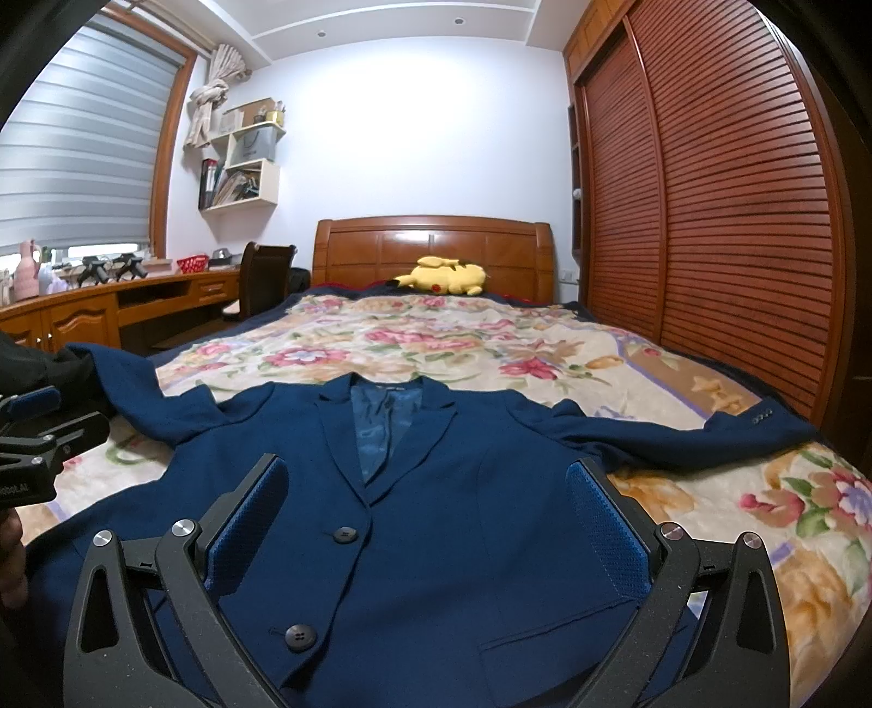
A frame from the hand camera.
[request] In top-left-origin pixel coordinates, would checking whether the y of the yellow plush toy exceeds the y of the navy blue blazer return true?
[reply] no
[request] Towing the yellow plush toy and the navy blue blazer away from the lens together, is the yellow plush toy the trailing one?
[reply] no
[request] If someone accidentally deleted half the image and the dark button @ (301, 638) survived, which half went, right or left?
[reply] right
[request] Dragging a cursor across the photo from the left edge to the right edge, which would it pass first, the navy blue blazer or the dark button @ (301, 638)?
[reply] the dark button
[request] Subtracting the camera distance of the yellow plush toy from that of the navy blue blazer, is the result negative or positive?
[reply] negative
